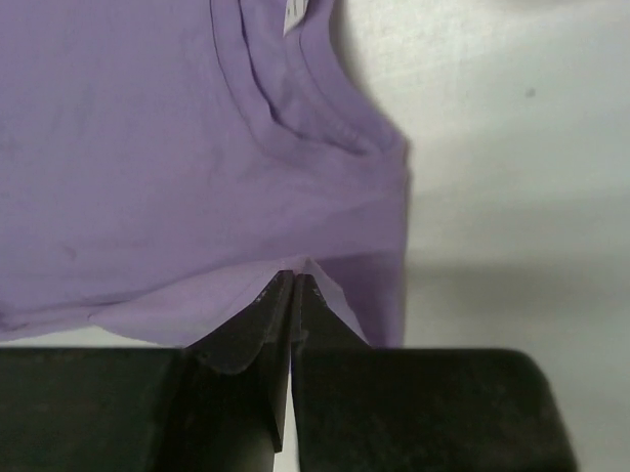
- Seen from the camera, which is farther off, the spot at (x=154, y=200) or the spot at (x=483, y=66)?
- The spot at (x=154, y=200).
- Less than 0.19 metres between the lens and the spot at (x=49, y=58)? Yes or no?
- No.
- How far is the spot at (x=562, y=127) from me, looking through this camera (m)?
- 0.193 metres.
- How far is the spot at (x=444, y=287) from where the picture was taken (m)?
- 0.236 metres.
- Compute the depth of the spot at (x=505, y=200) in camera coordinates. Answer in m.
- 0.211 metres.
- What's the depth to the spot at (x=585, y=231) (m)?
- 0.201 metres.
